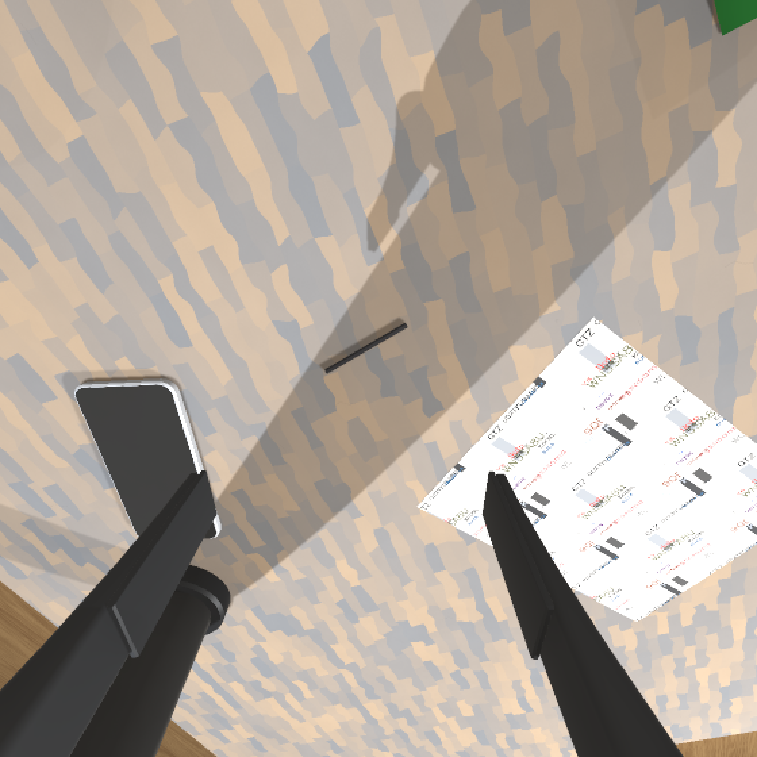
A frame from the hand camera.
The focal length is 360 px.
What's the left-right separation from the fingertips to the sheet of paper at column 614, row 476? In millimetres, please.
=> Right by 212 millimetres
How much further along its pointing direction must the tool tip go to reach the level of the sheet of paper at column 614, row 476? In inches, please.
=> 6.3 inches
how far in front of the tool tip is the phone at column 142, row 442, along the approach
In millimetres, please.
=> 152 millimetres
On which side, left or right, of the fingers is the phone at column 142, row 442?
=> Left
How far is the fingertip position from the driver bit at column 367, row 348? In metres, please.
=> 0.157 metres
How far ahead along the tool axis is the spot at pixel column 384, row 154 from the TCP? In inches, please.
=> 6.3 inches
